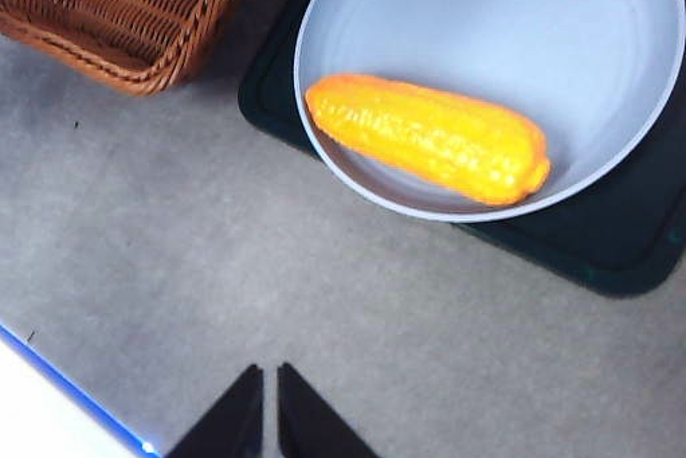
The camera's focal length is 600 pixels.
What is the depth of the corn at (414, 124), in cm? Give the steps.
Actual size ~ 13.5 cm
Endpoints: (313, 85), (547, 176)
Size in pixels = sqrt((547 - 313)**2 + (176 - 85)**2) = 251 px
Distance from the camera = focal length * actual size / size in pixels = 600 * 13.5 / 251 = 32.3 cm
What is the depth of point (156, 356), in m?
0.39
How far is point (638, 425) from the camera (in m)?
0.29
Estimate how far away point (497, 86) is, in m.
0.34
